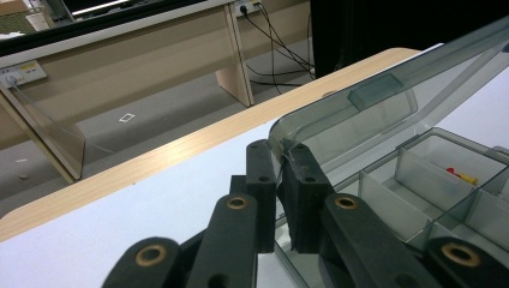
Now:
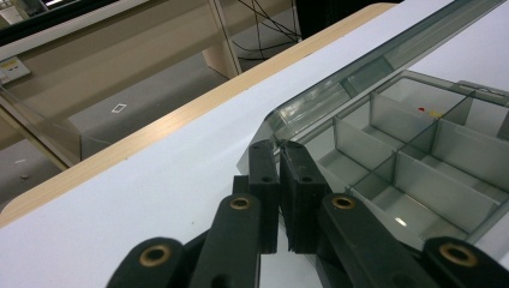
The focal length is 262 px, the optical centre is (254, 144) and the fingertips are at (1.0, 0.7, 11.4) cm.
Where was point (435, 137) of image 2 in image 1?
[471, 207]
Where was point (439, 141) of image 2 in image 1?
[476, 211]
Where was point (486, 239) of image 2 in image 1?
out of view
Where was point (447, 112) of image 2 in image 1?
[486, 181]
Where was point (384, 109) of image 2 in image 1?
[411, 166]
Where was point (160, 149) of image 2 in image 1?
[170, 177]
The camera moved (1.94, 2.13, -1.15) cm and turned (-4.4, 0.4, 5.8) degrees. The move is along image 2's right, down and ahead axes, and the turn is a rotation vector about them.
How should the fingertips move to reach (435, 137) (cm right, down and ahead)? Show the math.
In image 1: (471, 207)
Lens distortion: small
Corrected for the turn = (471, 207) rotated by (4.4, -0.4, -5.8) degrees = (469, 164)
Parallax in x = 469 - 435 = 34 px
Pixels from centre = 469 - 254 = 215 px
Depth = (focal length * move right - pixels from centre * move ahead) / parallax = (262 * 1.94 - 215 * (-1.15)) / 34 = (508.28 - (-247.25)) / 34 = 755.53 / 34 = 22.2 cm
Right of the camera ≈ 15.5 cm
Down from the camera ≈ -0.6 cm
Offset = (right, down, depth) - fingertips = (15.5, -0.6, 22.2) - (1.0, 0.7, 11.4) = (14.5, -1.3, 10.8) cm
Between the fingers? no
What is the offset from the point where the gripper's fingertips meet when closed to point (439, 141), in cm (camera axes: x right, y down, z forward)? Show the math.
In image 1: (476, 211)
Lens distortion: small
Corrected for the turn = (476, 211) rotated by (4.4, -0.4, -5.8) degrees = (475, 168)
Parallax in x = 475 - 439 = 36 px
Pixels from centre = 475 - 254 = 221 px
Depth = (focal length * move right - pixels from centre * move ahead) / parallax = (262 * 1.94 - 221 * (-1.15)) / 36 = (508.28 - (-254.15)) / 36 = 762.43 / 36 = 21.2 cm
Right of the camera ≈ 15.2 cm
Down from the camera ≈ -0.3 cm
Offset = (right, down, depth) - fingertips = (15.2, -0.3, 21.2) - (1.0, 0.7, 11.4) = (14.2, -1.0, 9.8) cm
Between the fingers? no
